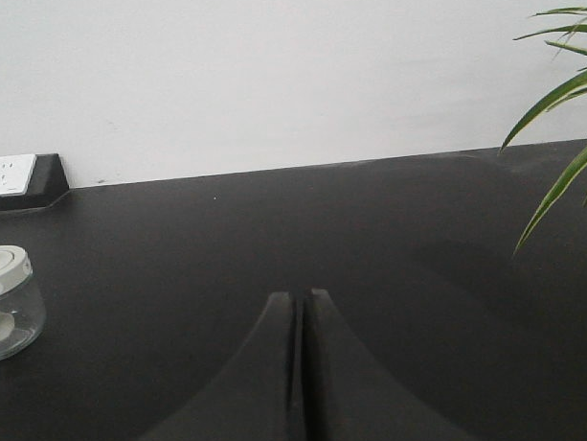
Nearer to camera: the surface at <334, 423>, or the surface at <150, 301>?
1) the surface at <150, 301>
2) the surface at <334, 423>
2

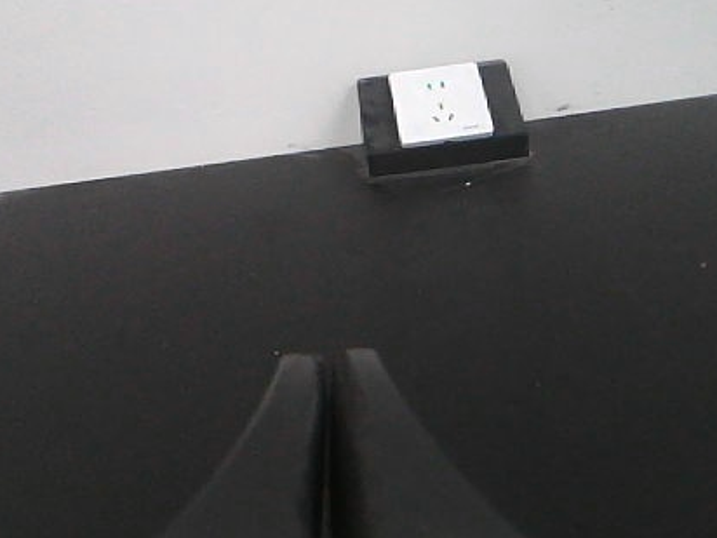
Nearer to camera: the surface at <489, 16>, or the surface at <451, 511>?
1) the surface at <489, 16>
2) the surface at <451, 511>
2

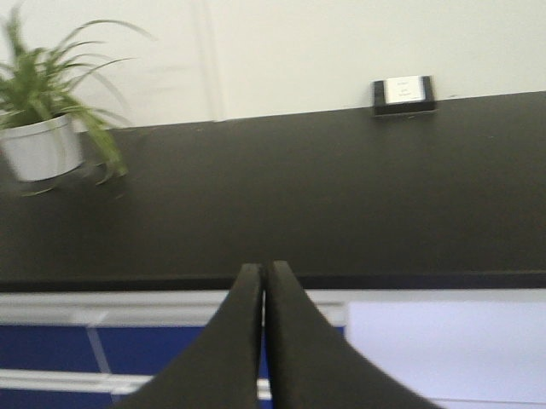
Nearer to camera: the surface at <423, 323>, or the surface at <53, 367>?
1) the surface at <423, 323>
2) the surface at <53, 367>
1

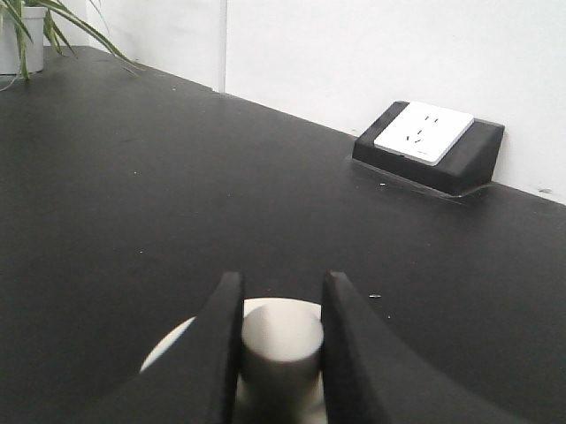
Nearer to camera: the surface at <20, 165>, or the surface at <278, 401>?
1) the surface at <20, 165>
2) the surface at <278, 401>
2

